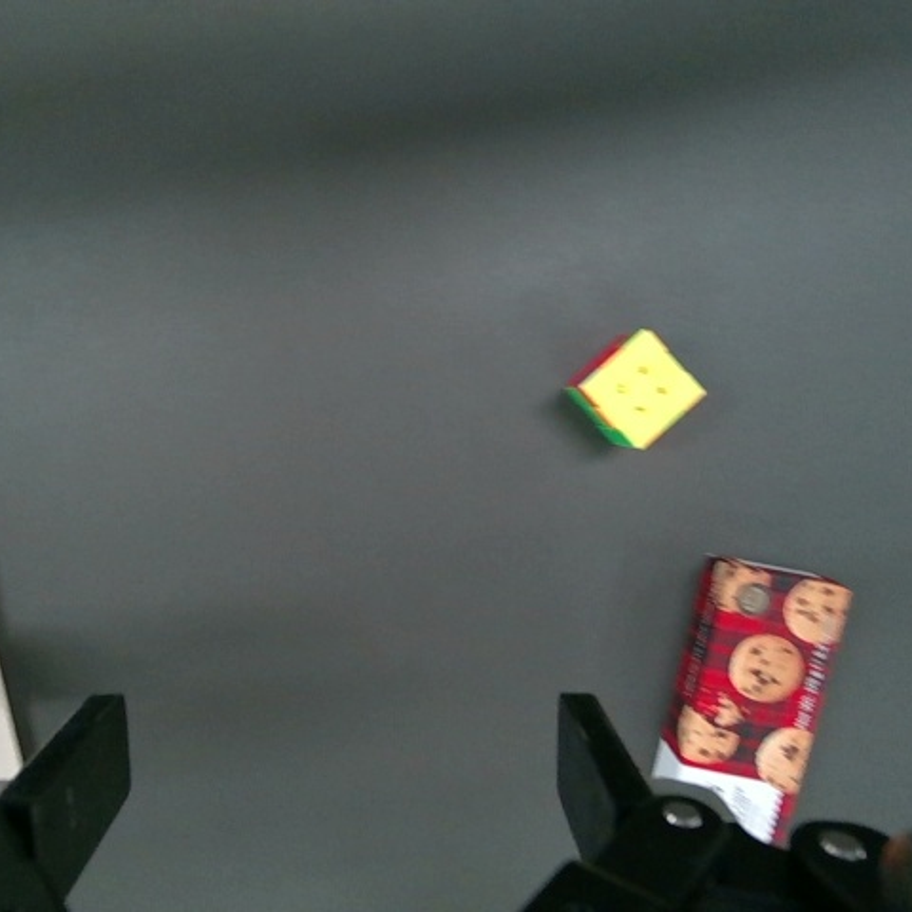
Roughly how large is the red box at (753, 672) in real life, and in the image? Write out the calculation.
True span ~ 16.7 cm
Endpoints: (720, 795), (782, 568)
Apparent span = sqrt((782 - 720)**2 + (795 - 568)**2) = 235 px
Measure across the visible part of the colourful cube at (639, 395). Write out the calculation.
True span ~ 6.3 cm
Endpoints: (603, 354), (668, 428)
Apparent span = sqrt((668 - 603)**2 + (428 - 354)**2) = 98 px
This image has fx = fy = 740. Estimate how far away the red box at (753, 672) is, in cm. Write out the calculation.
Depth = focal length * true span / apparent span = 740 * 16.7 / 235 = 52.6 cm
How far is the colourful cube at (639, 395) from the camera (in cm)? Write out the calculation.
Depth = focal length * true span / apparent span = 740 * 6.3 / 98 = 47.6 cm
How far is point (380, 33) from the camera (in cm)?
50.7
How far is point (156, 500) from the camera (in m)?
0.538
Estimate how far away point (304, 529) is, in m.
0.539
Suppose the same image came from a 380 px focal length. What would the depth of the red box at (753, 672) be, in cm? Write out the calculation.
Depth = focal length * true span / apparent span = 380 * 16.7 / 235 = 27.0 cm
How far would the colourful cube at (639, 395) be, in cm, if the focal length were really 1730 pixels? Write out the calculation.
Depth = focal length * true span / apparent span = 1730 * 6.3 / 98 = 111.2 cm
